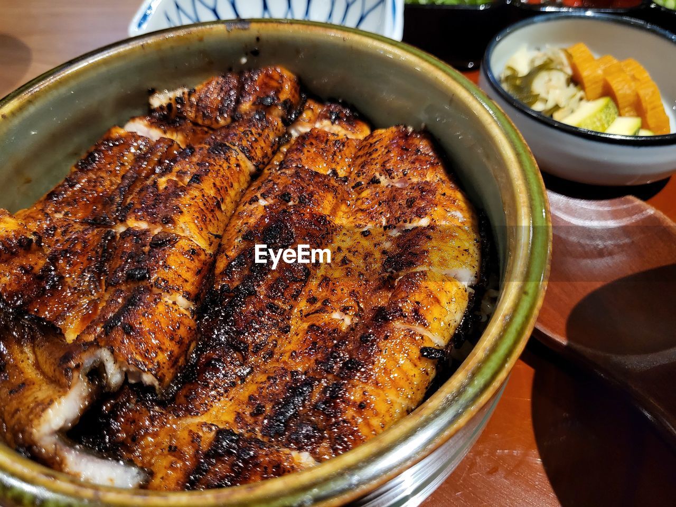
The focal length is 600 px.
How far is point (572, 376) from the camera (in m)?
0.23
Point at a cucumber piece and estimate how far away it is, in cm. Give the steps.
Pixel: (593, 115)
Endpoints: (563, 122), (617, 109)
Apparent span = √((617 - 563)² + (122 - 109)²) = 56 px
Real span ≈ 2.6 cm
Depth = focal length × real span / apparent span = 600 × 2.6 / 56 = 27.9 cm
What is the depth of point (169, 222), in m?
0.21
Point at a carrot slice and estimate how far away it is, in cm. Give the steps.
Pixel: (586, 70)
Endpoints: (575, 44), (598, 98)
Apparent span = √((598 - 575)² + (98 - 44)²) = 59 px
Real span ≈ 2.9 cm
Depth = focal length × real span / apparent span = 600 × 2.9 / 59 = 29.5 cm
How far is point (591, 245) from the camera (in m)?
0.25
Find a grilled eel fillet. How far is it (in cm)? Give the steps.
Pixel: (313, 316)
Endpoints: (173, 489), (438, 156)
Apparent span = √((438 - 173)² + (489 - 156)²) = 426 px
Real span ≈ 13.5 cm
Depth = focal length × real span / apparent span = 600 × 13.5 / 426 = 19.0 cm
